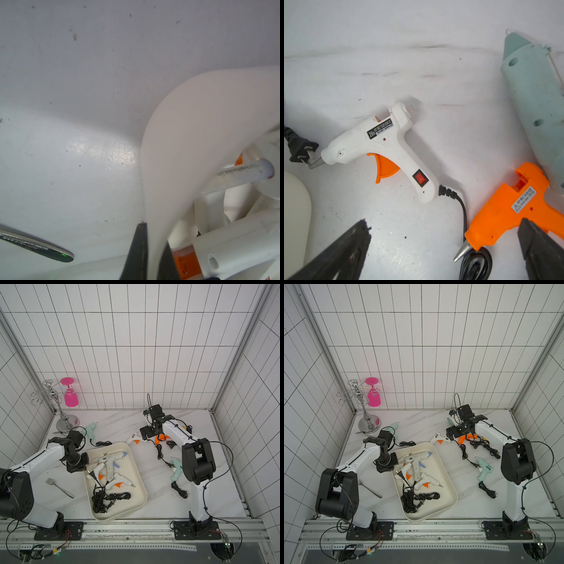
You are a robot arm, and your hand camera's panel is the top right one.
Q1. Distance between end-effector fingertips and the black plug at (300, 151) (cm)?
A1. 19.1 cm

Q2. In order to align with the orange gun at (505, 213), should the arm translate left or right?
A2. Right

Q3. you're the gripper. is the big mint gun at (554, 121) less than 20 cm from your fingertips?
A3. Yes

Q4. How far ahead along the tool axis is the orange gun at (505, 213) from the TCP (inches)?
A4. 1.9 in

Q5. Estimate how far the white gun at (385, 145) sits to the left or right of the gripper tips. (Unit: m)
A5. 0.066 m to the left

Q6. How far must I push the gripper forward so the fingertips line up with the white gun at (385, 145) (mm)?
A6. 83 mm

